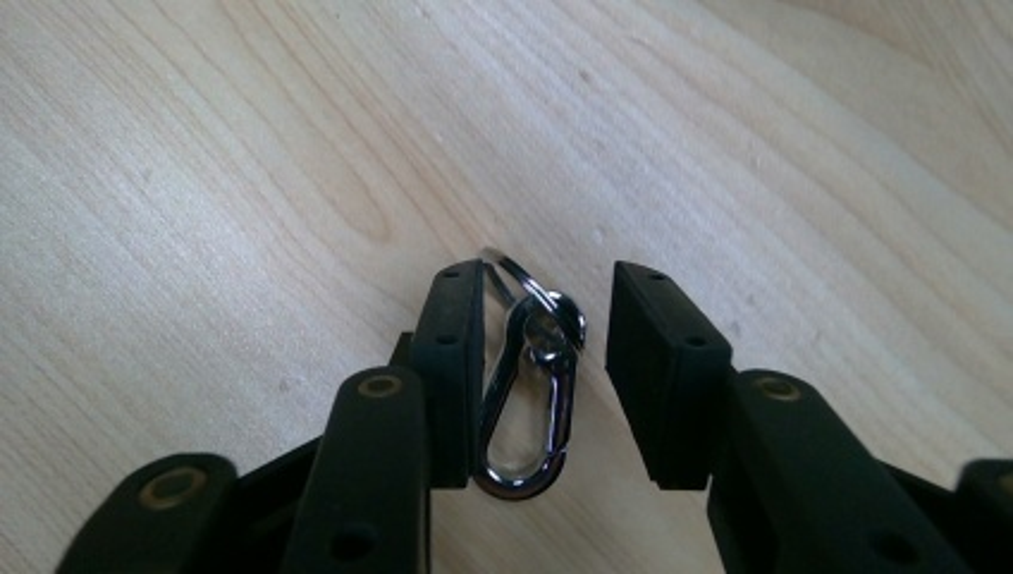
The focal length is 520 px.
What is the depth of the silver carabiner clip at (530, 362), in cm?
12.2
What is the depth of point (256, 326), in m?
0.116
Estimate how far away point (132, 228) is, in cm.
11.3
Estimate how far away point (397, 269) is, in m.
0.119
